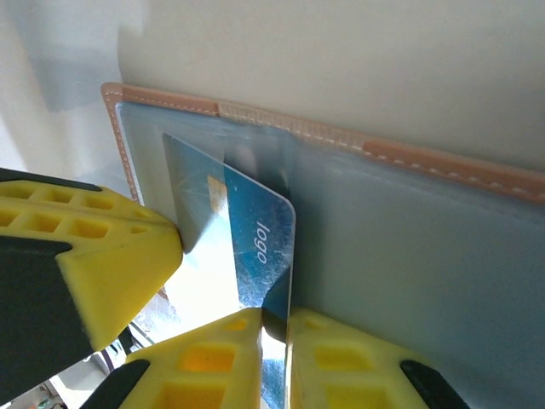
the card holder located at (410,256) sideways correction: right: 27 millimeters
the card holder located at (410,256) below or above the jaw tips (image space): above
